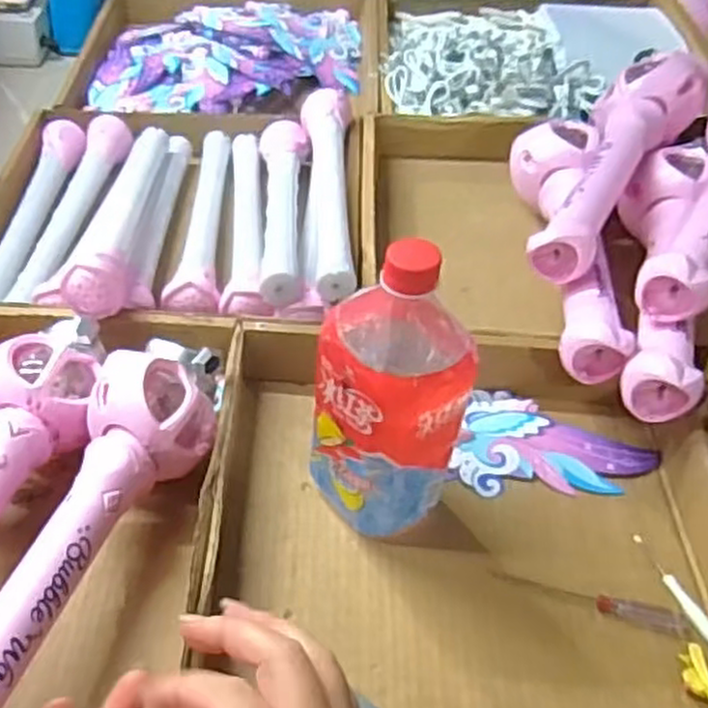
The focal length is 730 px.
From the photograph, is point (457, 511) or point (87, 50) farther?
point (87, 50)

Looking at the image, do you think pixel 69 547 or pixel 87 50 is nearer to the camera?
pixel 69 547

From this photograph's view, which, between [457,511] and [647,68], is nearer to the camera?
[457,511]

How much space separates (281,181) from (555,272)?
0.29 metres

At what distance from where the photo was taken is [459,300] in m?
0.74

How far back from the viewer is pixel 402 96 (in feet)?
2.99

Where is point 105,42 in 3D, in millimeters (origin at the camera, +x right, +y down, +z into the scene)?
(-341, -419, 988)

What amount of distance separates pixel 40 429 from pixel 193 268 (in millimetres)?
238

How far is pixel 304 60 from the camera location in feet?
3.29

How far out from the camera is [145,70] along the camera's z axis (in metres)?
0.94

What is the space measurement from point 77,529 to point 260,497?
0.16m

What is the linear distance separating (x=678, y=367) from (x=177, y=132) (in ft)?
1.91

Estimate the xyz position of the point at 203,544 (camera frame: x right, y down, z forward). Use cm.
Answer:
(-10.0, 12.5, 46.1)

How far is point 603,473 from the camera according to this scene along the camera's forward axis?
0.61 m

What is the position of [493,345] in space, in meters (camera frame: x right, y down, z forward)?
(0.105, -0.004, 0.636)

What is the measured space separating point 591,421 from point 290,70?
0.60 m

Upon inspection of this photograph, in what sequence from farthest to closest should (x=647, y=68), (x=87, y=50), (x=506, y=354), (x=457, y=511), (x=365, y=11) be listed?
(x=365, y=11), (x=87, y=50), (x=647, y=68), (x=506, y=354), (x=457, y=511)

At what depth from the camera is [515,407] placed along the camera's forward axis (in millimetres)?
639

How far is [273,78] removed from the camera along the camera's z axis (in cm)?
95.4

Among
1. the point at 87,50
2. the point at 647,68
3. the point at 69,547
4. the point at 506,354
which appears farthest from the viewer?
the point at 87,50

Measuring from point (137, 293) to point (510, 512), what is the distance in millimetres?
361

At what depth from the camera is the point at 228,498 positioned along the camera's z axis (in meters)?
0.54

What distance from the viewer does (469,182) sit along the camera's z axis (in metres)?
0.86
